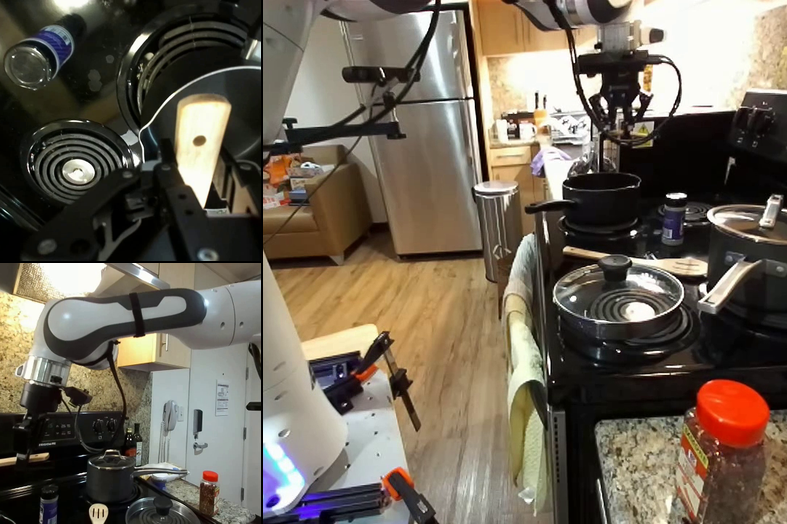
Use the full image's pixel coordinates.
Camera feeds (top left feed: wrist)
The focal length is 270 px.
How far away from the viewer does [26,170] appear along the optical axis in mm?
458

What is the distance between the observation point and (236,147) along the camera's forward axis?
1.292 feet

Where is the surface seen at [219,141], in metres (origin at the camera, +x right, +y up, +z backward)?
(0.050, -0.006, -0.147)

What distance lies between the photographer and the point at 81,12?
0.334 meters

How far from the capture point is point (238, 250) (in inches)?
3.13

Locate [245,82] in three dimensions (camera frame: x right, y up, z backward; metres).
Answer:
(0.150, 0.063, -0.340)

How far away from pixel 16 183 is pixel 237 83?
1.318 ft

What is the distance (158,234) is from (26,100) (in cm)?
35.9

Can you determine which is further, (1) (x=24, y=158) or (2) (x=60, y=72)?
(1) (x=24, y=158)

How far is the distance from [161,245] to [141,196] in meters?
0.036

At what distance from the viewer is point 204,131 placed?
0.144 metres

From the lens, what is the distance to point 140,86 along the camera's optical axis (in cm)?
37.2

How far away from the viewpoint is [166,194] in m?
0.098

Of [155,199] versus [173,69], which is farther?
[173,69]

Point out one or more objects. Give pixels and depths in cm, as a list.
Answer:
- pot (257,119): 37.2 cm

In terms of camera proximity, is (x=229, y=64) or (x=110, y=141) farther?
(x=110, y=141)

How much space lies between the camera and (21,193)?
0.498 metres
